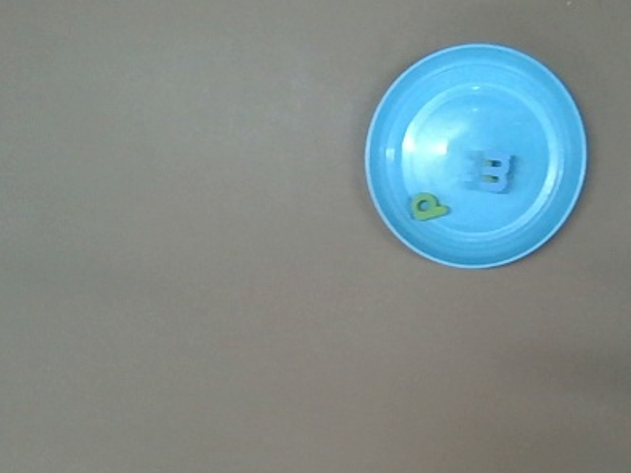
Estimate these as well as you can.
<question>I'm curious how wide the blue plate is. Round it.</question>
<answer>8 inches</answer>
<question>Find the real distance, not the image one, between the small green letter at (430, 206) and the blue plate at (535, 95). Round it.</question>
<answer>5 inches</answer>
